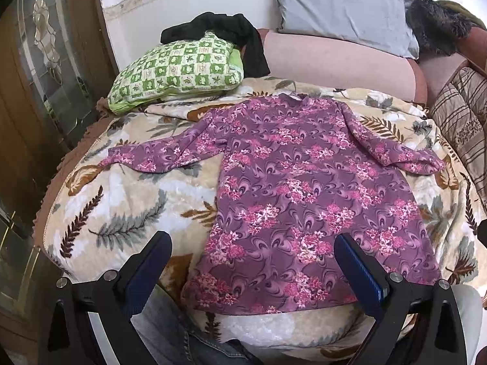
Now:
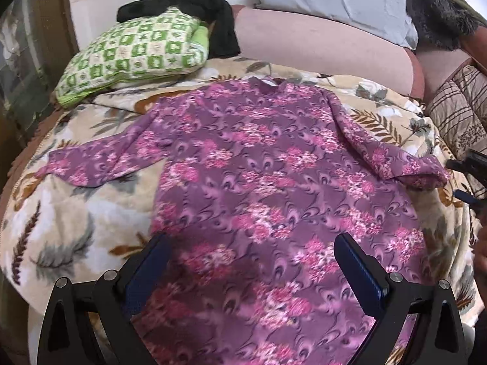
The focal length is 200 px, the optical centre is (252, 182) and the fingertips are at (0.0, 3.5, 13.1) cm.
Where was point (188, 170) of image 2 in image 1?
[244, 157]
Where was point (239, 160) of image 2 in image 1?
[277, 153]
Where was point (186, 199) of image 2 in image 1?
[244, 176]
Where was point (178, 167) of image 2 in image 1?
[235, 156]
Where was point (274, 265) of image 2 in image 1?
[305, 220]
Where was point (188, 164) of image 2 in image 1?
[243, 154]
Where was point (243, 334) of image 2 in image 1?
[285, 262]
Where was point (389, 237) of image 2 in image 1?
[389, 205]
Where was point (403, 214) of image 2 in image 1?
[401, 190]
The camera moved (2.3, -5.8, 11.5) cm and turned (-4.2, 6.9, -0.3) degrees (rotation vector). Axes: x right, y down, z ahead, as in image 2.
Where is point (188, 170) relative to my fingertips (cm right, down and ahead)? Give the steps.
In image 1: (244, 157)
Lens distortion: small
With the camera's turn undone = (244, 157) rotated by (4.2, -6.9, 0.3) degrees = (220, 141)
Parallax in x = 220 - 188 = 32 px
Pixels from centre = 220 - 252 = -32 px
Depth = (focal length * move right - pixels from centre * move ahead) / parallax = (200 * 2.3 - (-32) * 11.5) / 32 = (460 - (-368)) / 32 = 828 / 32 = 25.9 cm
Right of the camera ≈ -8.5 cm
Down from the camera ≈ -1.5 cm
From the fingertips = (right, down, depth) - fingertips = (-8.5, -1.5, 25.9) - (0.0, 3.5, 13.1) = (-8.5, -5.0, 12.8) cm
Is that point where the fingertips would close? no
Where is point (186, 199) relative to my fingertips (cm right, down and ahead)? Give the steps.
In image 1: (244, 176)
Lens distortion: small
With the camera's turn undone = (244, 176) rotated by (4.2, -6.9, 0.3) degrees = (220, 161)
Parallax in y = 161 - 199 = -38 px
Pixels from centre = 161 - 182 = -21 px
Depth = (focal length * move down - pixels from centre * move ahead) / parallax = (200 * (-5.8) - (-21) * 11.5) / (-38) = (-1160 - (-241.5)) / (-38) = -918.5 / (-38) = 24.2 cm
Right of the camera ≈ -8.3 cm
Down from the camera ≈ 2.2 cm
From the fingertips = (right, down, depth) - fingertips = (-8.3, 2.2, 24.2) - (0.0, 3.5, 13.1) = (-8.3, -1.3, 11.1) cm
Is that point where the fingertips would close? no
